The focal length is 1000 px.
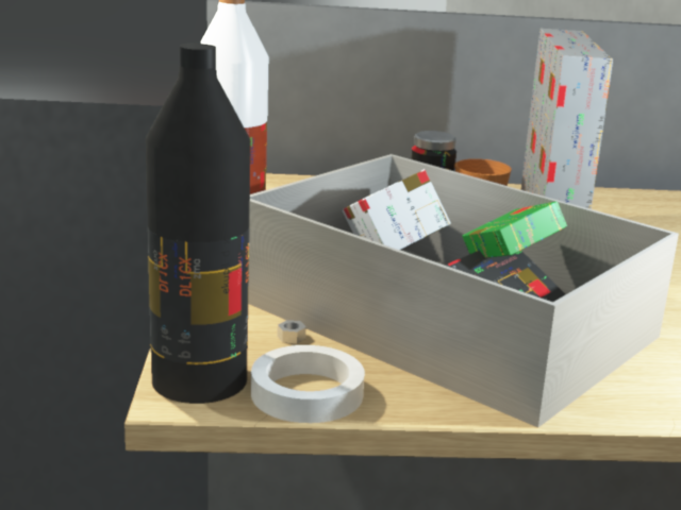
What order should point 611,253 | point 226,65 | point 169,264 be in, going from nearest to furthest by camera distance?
point 169,264 → point 611,253 → point 226,65

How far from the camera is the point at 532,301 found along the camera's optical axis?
0.857 m

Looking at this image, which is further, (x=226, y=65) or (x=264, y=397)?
(x=226, y=65)

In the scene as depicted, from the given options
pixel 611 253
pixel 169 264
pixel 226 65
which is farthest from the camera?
pixel 226 65

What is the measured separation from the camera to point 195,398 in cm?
90.0

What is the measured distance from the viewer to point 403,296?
0.952 meters

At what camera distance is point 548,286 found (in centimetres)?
107.2

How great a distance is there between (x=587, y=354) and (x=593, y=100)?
1.115 feet

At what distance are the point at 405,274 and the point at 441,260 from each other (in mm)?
302

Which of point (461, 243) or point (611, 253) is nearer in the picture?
point (611, 253)

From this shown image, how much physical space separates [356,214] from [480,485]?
0.893 metres

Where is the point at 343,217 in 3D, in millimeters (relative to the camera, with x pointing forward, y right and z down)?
(1207, 3, -45)

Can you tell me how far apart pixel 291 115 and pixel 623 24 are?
535 millimetres

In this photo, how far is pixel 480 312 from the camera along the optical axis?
89.7cm

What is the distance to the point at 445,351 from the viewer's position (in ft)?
3.069

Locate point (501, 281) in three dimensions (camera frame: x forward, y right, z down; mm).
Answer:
(1042, 169, 27)

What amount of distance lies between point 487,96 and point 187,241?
850 millimetres

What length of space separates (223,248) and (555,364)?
308 mm

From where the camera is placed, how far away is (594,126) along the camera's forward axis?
1.140 m

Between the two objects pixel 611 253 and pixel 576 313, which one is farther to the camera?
pixel 611 253

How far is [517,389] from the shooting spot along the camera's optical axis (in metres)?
0.891

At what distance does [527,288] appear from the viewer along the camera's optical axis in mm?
1052

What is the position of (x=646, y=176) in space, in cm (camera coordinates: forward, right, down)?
(163.0, 50.3, -12.9)
